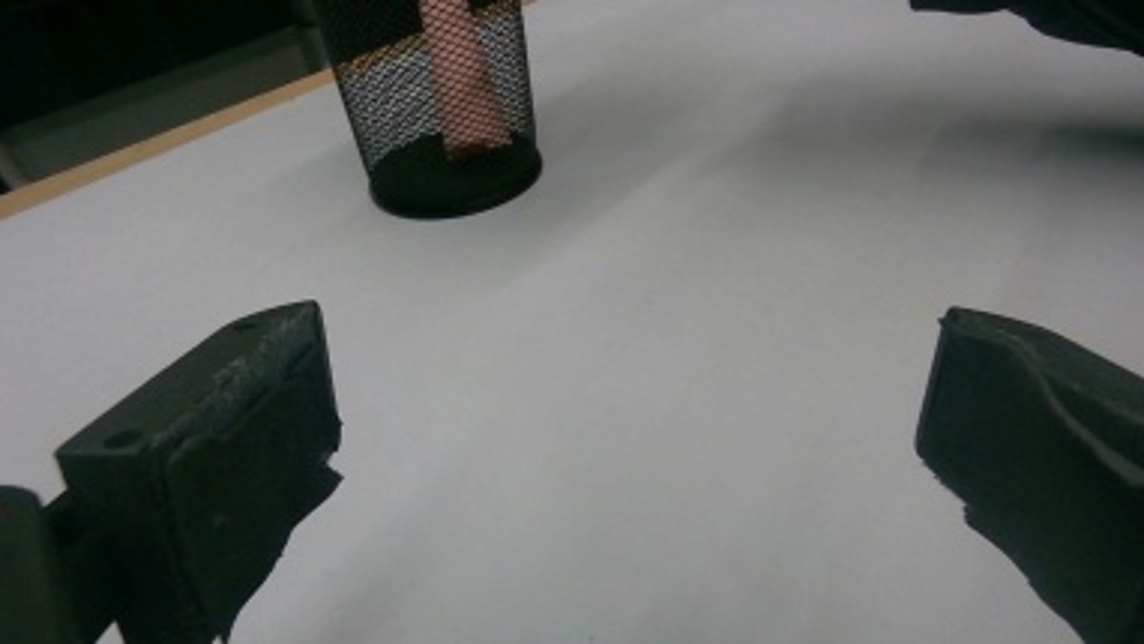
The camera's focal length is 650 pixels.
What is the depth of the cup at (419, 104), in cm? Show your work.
True size ~ 7.6 cm
Endpoints: (350, 113), (528, 91)
Size in pixels = sqrt((528 - 350)**2 + (113 - 91)**2) = 179 px
Distance = focal length * true size / size in pixels = 650 * 7.6 / 179 = 27.6 cm
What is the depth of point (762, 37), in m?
0.436
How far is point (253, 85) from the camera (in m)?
1.629
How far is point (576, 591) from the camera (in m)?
0.150
